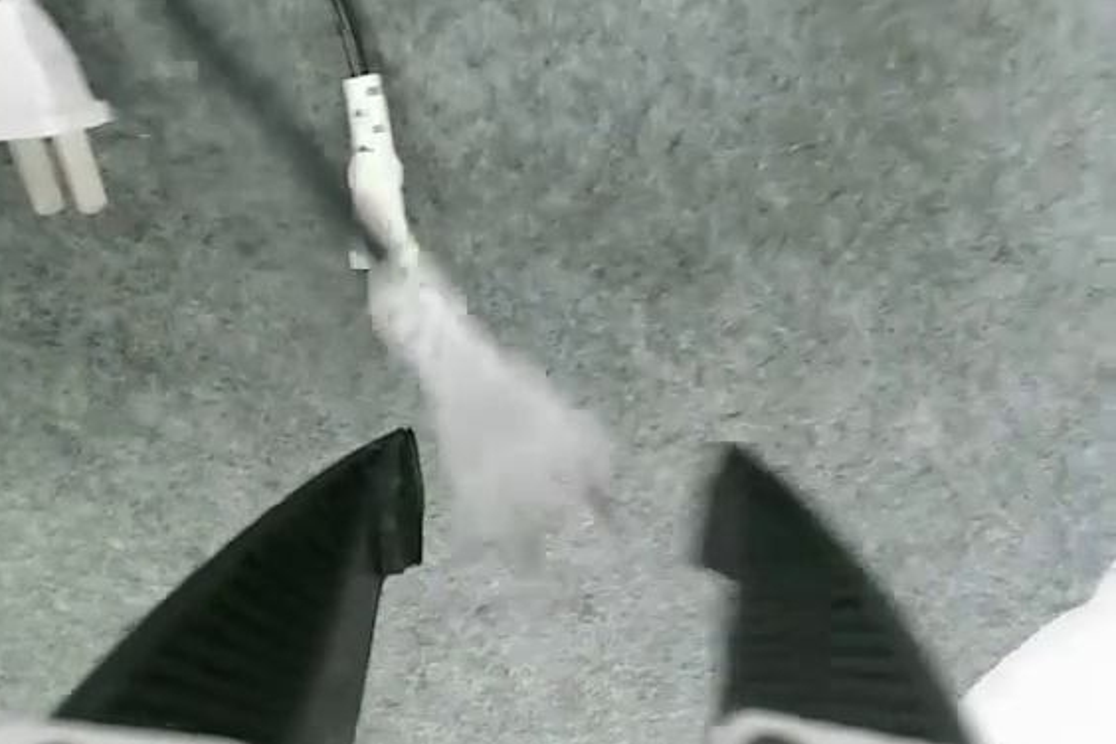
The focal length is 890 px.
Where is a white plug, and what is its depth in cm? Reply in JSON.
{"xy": [374, 175], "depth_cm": 19.0}
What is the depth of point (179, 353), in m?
0.204
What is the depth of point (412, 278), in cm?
21.1
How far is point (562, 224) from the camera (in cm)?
21.6
